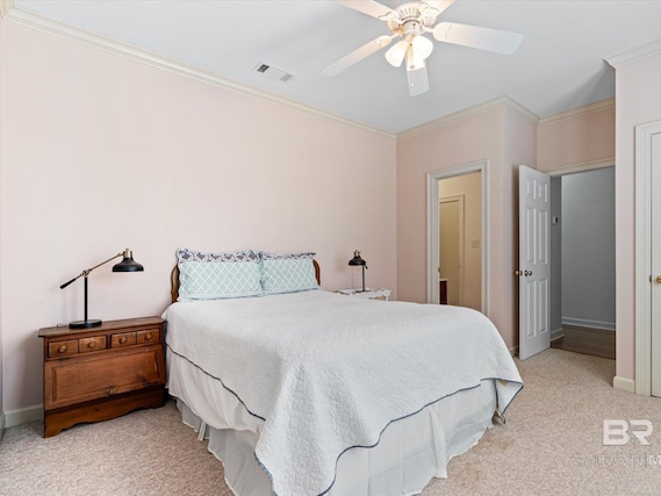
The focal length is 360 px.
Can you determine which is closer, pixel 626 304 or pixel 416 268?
pixel 626 304

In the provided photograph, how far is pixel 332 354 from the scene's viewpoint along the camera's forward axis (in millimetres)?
1524

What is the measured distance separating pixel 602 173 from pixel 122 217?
238 inches

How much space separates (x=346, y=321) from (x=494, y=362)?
3.26 ft

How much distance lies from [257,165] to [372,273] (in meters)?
1.99

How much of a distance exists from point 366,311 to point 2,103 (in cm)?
275

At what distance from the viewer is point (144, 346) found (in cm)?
264

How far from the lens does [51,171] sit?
262 cm

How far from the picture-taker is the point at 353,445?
145 cm

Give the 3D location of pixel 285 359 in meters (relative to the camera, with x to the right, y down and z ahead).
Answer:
(-0.18, 0.46, 1.50)

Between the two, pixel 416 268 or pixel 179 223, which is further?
pixel 416 268

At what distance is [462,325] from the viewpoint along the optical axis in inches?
83.2

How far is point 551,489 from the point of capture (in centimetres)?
166

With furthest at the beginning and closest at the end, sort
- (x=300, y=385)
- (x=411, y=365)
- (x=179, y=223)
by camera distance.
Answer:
(x=179, y=223) → (x=411, y=365) → (x=300, y=385)

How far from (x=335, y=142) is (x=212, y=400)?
10.4 ft

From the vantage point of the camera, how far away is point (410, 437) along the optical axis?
1.74 m

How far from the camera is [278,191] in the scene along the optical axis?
12.5 ft

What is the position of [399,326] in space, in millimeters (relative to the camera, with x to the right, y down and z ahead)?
(370, 423, 1908)

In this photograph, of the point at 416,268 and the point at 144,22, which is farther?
the point at 416,268

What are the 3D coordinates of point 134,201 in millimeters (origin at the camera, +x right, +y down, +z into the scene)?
(-1553, -369, 2936)

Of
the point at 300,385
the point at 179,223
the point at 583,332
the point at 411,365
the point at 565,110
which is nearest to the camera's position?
the point at 300,385

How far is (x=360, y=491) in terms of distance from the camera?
5.04 ft

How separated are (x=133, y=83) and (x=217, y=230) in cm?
134
